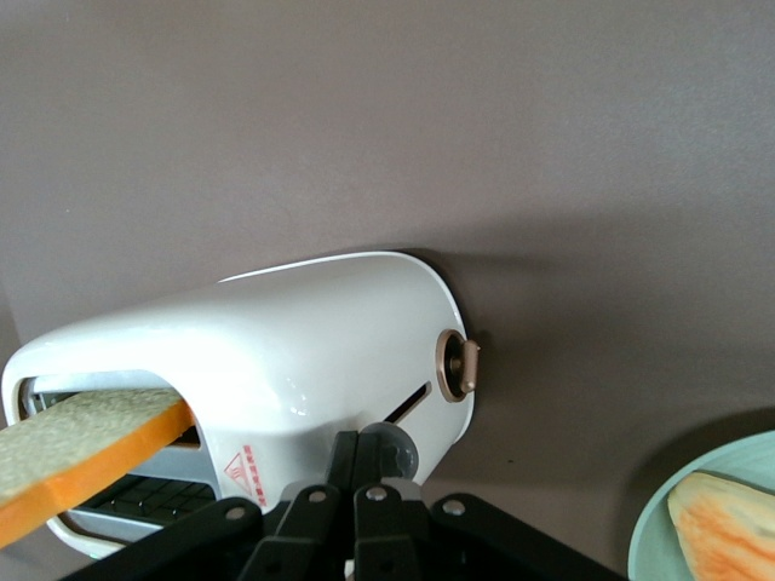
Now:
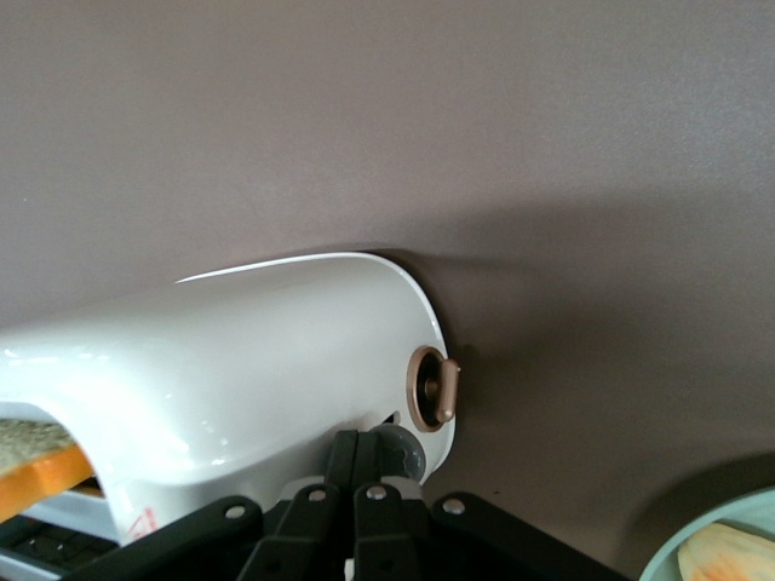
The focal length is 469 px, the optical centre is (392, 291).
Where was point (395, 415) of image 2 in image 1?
[427, 386]
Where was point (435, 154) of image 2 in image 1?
[453, 166]
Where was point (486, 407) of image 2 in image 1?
[500, 384]
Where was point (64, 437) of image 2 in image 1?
[161, 404]
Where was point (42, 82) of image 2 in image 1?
[89, 104]
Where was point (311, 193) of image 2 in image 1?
[343, 200]
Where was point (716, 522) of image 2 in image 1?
[697, 471]
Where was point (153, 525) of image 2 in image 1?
[254, 462]
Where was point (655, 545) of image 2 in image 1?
[648, 495]
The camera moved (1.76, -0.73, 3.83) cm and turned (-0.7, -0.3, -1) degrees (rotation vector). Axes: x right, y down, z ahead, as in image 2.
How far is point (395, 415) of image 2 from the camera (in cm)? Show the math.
In image 1: (427, 386)
Lens distortion: small
With the camera's turn undone = (427, 386) rotated by (0.7, 0.3, 1) degrees = (428, 381)
Parallax in y = 381 − 415 = -34 px
Pixels from centre = 381 − 291 = 90 px
Depth = (focal length × move down − pixels from centre × move ahead) / parallax = (469 × (-0.73) − 90 × 3.83) / (-34) = (-342.37 − 344.7) / (-34) = -687.07 / (-34) = 20.2 cm
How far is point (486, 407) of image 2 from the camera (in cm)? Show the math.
In image 1: (500, 384)
Lens distortion: small
With the camera's turn undone = (500, 384) rotated by (0.7, 0.3, 1) degrees = (501, 380)
Parallax in y = 380 − 407 = -27 px
Pixels from centre = 380 − 291 = 89 px
Depth = (focal length × move down − pixels from centre × move ahead) / parallax = (469 × (-0.73) − 89 × 3.83) / (-27) = (-342.37 − 340.87) / (-27) = -683.24 / (-27) = 25.3 cm
